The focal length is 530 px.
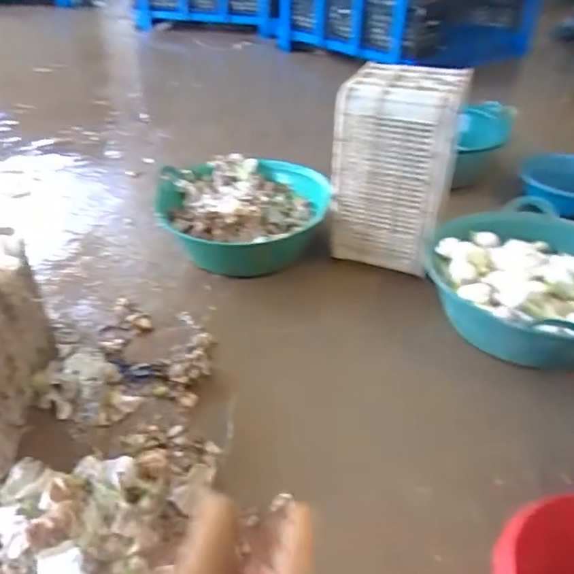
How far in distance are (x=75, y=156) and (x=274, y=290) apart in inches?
64.26

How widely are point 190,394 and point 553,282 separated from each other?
2.952 feet

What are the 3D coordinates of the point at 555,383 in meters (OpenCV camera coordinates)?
(0.659, 0.238, 1.311)

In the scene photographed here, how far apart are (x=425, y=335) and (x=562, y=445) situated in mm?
420

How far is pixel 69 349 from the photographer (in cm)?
137.2

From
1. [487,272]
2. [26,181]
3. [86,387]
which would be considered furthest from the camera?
[26,181]

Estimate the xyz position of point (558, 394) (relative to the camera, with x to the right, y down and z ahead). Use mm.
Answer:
(658, 260, 1293)

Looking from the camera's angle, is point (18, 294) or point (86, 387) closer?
point (18, 294)

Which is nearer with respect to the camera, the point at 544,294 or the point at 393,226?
the point at 544,294

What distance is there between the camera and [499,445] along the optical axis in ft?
4.18

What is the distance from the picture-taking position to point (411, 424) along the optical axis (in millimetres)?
1340

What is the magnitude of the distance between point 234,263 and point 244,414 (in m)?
0.47

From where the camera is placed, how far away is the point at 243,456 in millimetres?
1305

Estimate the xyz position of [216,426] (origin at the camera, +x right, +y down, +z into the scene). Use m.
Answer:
(-0.158, 0.312, 1.196)

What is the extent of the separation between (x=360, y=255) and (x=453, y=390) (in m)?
0.54

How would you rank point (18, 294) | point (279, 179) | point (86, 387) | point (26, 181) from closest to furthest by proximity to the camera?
1. point (18, 294)
2. point (86, 387)
3. point (279, 179)
4. point (26, 181)

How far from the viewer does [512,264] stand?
1.39 metres

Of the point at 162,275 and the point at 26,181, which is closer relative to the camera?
the point at 162,275

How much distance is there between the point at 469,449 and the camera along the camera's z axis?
1.29 m

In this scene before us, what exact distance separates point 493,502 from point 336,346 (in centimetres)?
54.1

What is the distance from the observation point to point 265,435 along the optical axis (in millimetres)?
1326

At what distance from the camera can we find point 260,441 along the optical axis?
1.32 meters

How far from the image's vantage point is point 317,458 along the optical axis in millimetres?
1305
